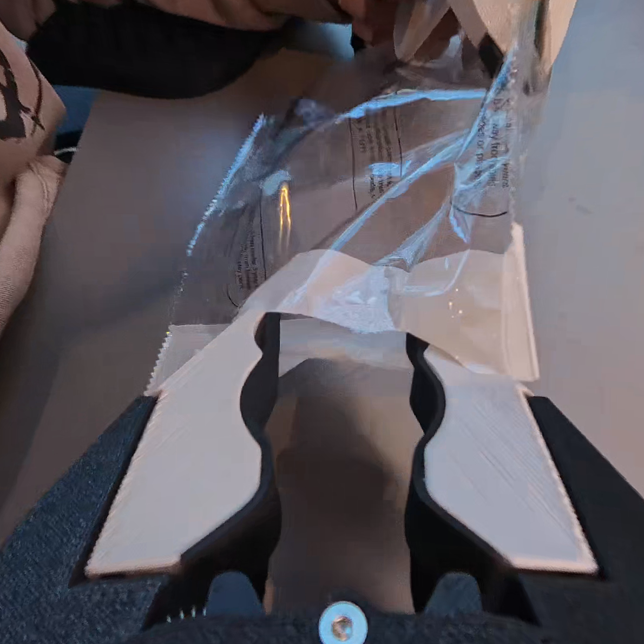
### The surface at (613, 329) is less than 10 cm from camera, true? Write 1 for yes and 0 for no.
0

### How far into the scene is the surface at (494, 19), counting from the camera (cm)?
12.4 cm

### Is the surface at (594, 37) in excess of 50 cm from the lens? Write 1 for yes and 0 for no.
0

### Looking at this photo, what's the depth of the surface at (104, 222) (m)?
0.251 m

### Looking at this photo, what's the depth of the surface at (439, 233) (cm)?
11.8 cm

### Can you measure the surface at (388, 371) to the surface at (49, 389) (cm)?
15.3 cm

